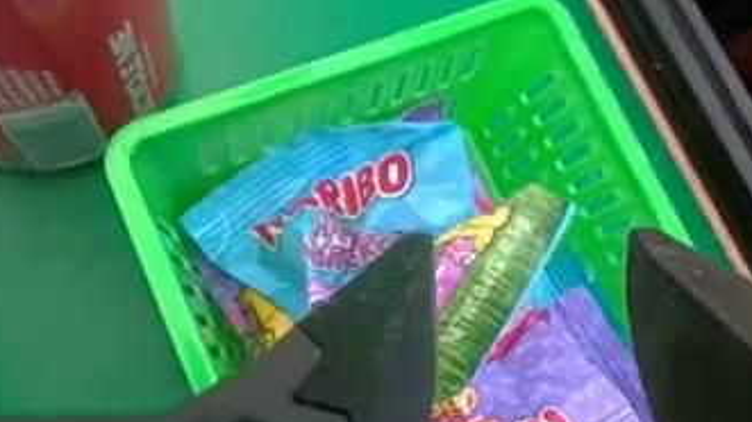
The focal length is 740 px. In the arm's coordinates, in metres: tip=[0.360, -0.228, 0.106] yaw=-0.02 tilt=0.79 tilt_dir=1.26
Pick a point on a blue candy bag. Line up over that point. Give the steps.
Blue candy bag: at (362, 184)
Going straight down, the gripper lands at: (441, 321)
Error right in the image ≈ -0.015 m
Error up in the image ≈ 0.034 m
Image right, in the arm's axes = (cos(yaw), sin(yaw)) = (cos(-0.02), sin(-0.02)) = (1.000, -0.020)
Image up, in the arm's axes = (-sin(yaw), cos(yaw)) = (0.020, 1.000)
Move = error right × image right + error up × image up = -0.015 × (1.000, -0.020) + 0.034 × (0.020, 1.000) = (-0.014, 0.034) m
Target = tip + move = (0.360, -0.228) + (-0.014, 0.034) = (0.346, -0.194) m
Distance to move = √((-0.014)² + 0.034²) = 0.037 m
Lined up to begin with (within 0.02 m)? 0.037 ≥ 0.02, so no
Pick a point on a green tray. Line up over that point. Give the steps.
Green tray: at (498, 60)
Going straight down, the gripper lands at: (441, 321)
Error right in the image ≈ 0.020 m
Error up in the image ≈ 0.071 m
Image right, in the arm's axes = (cos(yaw), sin(yaw)) = (cos(-0.02), sin(-0.02)) = (1.000, -0.020)
Image up, in the arm's axes = (-sin(yaw), cos(yaw)) = (0.020, 1.000)
Move = error right × image right + error up × image up = 0.020 × (1.000, -0.020) + 0.071 × (0.020, 1.000) = (0.021, 0.071) m
Target = tip + move = (0.360, -0.228) + (0.021, 0.071) = (0.381, -0.157) m
Distance to move = √(0.021² + 0.071²) = 0.074 m
Lined up to begin with (within 0.02 m)? 0.074 ≥ 0.02, so no
